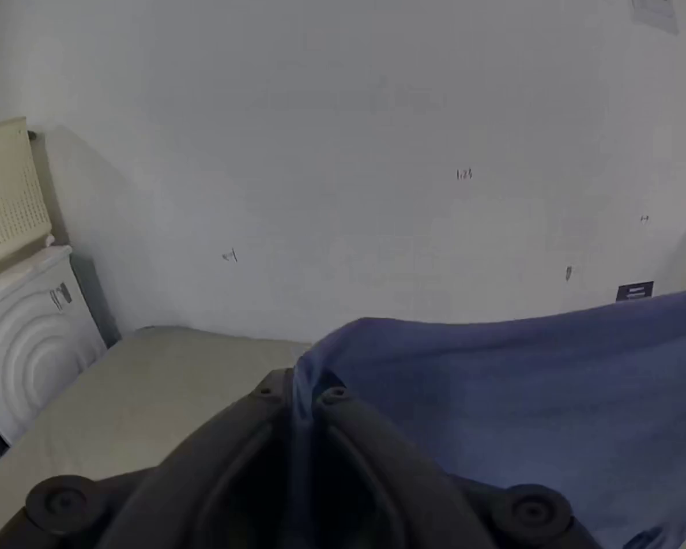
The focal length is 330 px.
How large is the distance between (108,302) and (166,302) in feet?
1.102

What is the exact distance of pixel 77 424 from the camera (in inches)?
23.32

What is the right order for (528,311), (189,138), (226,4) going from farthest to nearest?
(528,311), (189,138), (226,4)

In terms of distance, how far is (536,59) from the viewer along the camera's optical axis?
1.854ft

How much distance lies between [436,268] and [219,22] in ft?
2.754

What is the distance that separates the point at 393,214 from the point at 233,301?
550 millimetres

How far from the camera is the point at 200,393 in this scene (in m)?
0.752

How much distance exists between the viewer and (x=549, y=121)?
2.066 feet

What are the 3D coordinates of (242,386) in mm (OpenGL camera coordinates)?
(-249, -292, -787)

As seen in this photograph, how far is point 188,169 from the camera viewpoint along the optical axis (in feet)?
2.602

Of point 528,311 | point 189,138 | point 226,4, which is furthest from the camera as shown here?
point 528,311

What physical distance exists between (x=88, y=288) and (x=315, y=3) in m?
1.314

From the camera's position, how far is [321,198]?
79.0 centimetres

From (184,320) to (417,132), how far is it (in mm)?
941

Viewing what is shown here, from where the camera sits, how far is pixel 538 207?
0.729 metres

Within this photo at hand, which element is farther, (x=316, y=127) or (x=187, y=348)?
(x=187, y=348)

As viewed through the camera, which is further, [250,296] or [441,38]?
[250,296]

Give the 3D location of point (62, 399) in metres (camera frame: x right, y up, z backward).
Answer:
(-0.768, -0.386, -0.653)

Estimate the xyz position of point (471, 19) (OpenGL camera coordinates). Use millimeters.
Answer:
(311, 553, -548)

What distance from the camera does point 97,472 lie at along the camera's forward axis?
490mm

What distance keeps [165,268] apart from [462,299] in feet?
2.979

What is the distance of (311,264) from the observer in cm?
87.7

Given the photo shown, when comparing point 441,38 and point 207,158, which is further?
point 207,158
